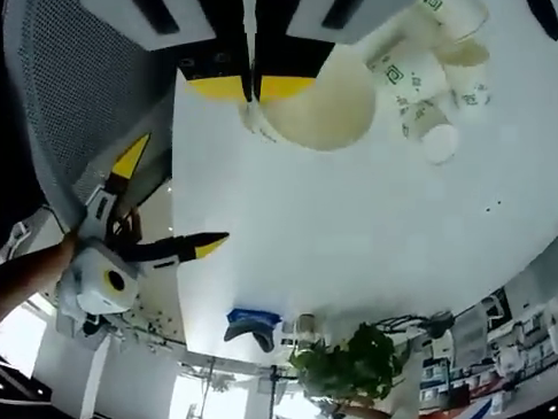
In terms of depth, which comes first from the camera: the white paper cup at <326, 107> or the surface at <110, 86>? white paper cup at <326, 107>
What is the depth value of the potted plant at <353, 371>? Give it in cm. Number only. 56.2
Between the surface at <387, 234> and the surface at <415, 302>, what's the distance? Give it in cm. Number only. 44.1
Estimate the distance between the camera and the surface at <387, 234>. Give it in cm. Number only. 43.7
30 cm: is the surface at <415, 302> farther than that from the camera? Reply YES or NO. YES
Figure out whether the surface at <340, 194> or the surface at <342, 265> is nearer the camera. surface at <340, 194>
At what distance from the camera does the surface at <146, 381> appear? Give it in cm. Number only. 356.0
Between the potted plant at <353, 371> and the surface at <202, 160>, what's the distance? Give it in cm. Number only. 66.6
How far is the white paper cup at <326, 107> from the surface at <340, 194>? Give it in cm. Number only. 26.7
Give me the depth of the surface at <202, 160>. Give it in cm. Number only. 33.5
